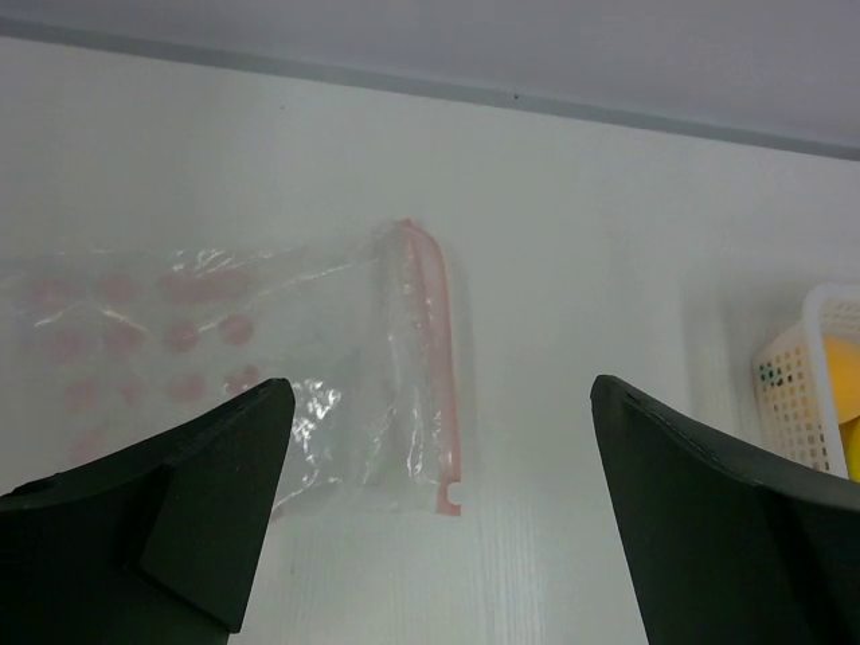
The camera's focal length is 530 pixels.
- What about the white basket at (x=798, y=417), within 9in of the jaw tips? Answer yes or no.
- no
